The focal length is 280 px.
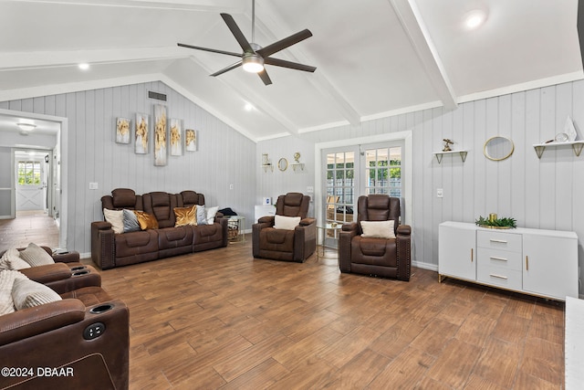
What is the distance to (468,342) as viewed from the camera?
2.18 meters

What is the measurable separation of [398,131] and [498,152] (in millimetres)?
1379

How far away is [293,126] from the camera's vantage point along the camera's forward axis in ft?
19.0

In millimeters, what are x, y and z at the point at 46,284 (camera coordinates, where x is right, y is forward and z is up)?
(-1664, 1870, -607)

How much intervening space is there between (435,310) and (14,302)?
3.17 metres

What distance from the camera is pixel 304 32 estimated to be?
8.00 ft

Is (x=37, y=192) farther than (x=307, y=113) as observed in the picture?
Yes

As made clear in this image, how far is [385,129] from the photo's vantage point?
4.56 m

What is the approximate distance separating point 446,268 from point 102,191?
18.0 feet

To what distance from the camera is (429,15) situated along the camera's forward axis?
9.13 feet

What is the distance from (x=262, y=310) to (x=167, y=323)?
0.85m

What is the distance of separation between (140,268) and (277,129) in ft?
12.8

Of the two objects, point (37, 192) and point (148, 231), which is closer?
point (148, 231)

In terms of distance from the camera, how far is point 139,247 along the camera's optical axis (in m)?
4.28

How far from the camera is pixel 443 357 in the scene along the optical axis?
199cm

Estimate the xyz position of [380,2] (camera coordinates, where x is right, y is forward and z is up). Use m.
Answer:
(0.89, 2.77, 1.93)

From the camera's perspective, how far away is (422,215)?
418 centimetres

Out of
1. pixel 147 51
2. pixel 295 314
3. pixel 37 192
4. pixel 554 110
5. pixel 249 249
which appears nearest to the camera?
pixel 295 314

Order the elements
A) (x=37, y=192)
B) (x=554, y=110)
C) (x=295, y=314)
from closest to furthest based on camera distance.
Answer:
(x=295, y=314)
(x=554, y=110)
(x=37, y=192)

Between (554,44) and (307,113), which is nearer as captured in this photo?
(554,44)

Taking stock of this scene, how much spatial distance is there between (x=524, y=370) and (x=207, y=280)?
3.14 meters

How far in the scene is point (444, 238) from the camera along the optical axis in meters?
3.48

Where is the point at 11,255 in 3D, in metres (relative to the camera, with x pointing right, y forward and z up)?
(-2.06, 2.02, -0.44)
